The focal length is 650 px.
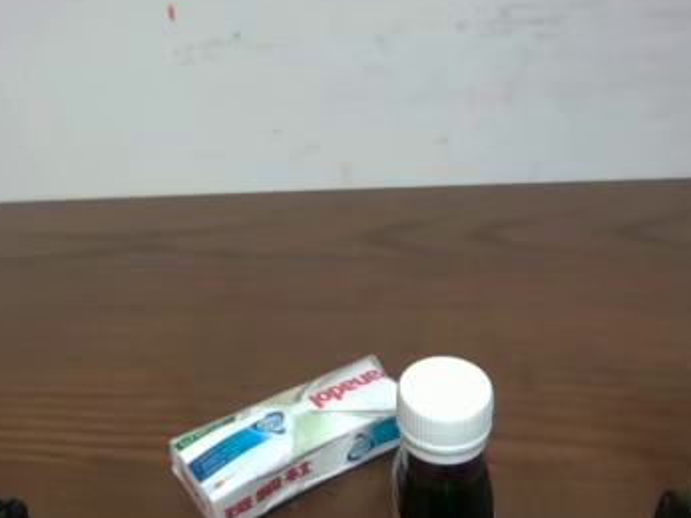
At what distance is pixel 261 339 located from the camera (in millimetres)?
422

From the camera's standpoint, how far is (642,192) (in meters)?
0.59

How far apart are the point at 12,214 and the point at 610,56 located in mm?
575

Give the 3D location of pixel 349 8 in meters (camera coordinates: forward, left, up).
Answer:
(0.553, -0.003, 0.208)

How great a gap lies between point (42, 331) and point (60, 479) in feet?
0.51

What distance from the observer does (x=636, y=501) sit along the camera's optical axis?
29.0 centimetres

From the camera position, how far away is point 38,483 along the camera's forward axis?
320 mm

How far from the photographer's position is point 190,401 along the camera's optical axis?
14.59 inches

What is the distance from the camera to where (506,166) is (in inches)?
23.96

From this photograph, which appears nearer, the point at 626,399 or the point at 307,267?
the point at 626,399

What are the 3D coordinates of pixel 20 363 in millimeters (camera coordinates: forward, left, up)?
(414, 214, -69)

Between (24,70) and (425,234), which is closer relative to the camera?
(425,234)

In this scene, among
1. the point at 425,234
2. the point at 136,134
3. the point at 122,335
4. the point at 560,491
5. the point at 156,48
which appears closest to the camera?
the point at 560,491

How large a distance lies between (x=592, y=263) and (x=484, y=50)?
207 millimetres

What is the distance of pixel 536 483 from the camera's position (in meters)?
0.30

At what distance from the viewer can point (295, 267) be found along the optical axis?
505 millimetres

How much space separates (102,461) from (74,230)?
12.61 inches

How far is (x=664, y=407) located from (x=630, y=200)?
10.74 inches

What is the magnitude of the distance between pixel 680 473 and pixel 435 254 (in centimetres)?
24.8

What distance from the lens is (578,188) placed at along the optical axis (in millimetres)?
600

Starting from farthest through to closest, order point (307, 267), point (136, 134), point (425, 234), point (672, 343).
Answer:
point (136, 134) → point (425, 234) → point (307, 267) → point (672, 343)

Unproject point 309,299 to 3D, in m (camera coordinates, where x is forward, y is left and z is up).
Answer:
(0.462, 0.026, -0.030)

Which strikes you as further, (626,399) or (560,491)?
(626,399)
